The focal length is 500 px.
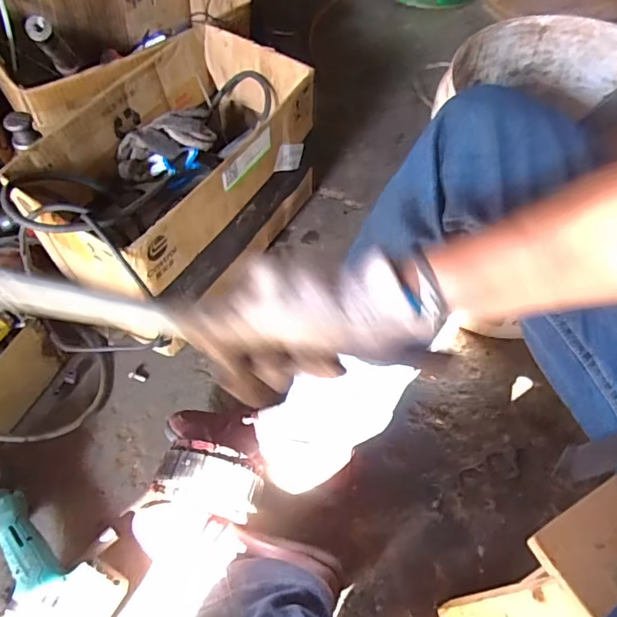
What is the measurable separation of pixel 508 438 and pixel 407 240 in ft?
1.198

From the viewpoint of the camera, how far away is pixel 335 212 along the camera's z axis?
2.928 feet

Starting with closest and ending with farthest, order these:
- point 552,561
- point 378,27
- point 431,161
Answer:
point 552,561 < point 431,161 < point 378,27

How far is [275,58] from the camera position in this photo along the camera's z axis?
0.705 meters

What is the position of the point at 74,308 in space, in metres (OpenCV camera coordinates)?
(-0.144, 0.000, 0.308)

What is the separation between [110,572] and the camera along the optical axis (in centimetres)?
53.4

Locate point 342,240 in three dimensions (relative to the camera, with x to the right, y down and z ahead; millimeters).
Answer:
(59, -118, 864)

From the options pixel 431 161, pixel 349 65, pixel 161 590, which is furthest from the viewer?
pixel 349 65

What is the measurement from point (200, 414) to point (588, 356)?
17.38 inches

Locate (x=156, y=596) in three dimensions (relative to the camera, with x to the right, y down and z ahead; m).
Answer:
(-0.154, 0.290, 0.505)

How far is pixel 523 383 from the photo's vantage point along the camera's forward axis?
0.718m

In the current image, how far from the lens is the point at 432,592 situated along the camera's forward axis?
574 mm

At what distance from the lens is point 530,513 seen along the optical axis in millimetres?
623

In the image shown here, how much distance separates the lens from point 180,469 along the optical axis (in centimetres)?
53.2

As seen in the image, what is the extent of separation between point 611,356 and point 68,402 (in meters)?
0.639

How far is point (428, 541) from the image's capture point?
60.5 cm

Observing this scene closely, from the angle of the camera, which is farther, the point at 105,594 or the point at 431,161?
the point at 105,594

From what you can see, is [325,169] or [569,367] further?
[325,169]

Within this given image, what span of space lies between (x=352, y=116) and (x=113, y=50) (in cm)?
46.1

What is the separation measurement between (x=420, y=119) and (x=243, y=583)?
886 mm

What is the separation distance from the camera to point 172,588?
0.508m

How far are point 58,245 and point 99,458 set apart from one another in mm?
276

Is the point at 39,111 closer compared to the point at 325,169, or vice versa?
the point at 39,111
